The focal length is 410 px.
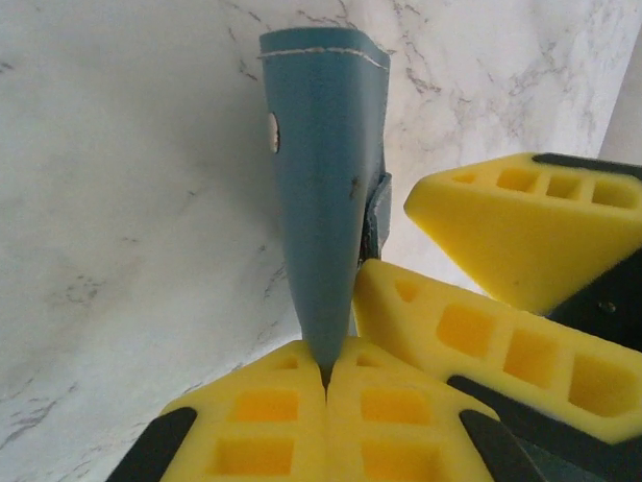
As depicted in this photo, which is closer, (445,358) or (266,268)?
(445,358)

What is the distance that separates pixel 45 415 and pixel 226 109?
0.264 feet

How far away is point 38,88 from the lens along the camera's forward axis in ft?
0.23

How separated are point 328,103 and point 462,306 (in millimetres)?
51

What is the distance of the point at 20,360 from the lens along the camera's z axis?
0.08 metres

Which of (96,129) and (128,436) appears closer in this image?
(96,129)

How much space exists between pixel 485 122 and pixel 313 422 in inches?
7.87

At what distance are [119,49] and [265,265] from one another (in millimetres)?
69

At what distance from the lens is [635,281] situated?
0.11 meters

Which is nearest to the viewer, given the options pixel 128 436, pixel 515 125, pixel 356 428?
pixel 356 428

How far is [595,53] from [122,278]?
1.349 ft

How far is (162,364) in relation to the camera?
0.11 meters

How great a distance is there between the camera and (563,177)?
11.3cm

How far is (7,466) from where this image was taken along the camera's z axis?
0.09m

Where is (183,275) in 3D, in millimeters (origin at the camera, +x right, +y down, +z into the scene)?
(-35, 9, 105)

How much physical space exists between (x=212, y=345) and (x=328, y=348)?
52 mm

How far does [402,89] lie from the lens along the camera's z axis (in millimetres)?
150

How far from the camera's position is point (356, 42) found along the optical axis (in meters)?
0.06

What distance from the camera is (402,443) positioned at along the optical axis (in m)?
0.06

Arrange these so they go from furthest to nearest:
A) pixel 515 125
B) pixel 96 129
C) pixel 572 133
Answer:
pixel 572 133 → pixel 515 125 → pixel 96 129

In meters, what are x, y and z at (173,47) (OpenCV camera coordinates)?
(-0.031, -0.041, 0.085)

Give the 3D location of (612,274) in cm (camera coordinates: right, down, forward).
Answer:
(7.8, 0.9, 10.8)

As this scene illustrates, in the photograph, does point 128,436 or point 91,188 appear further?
point 128,436
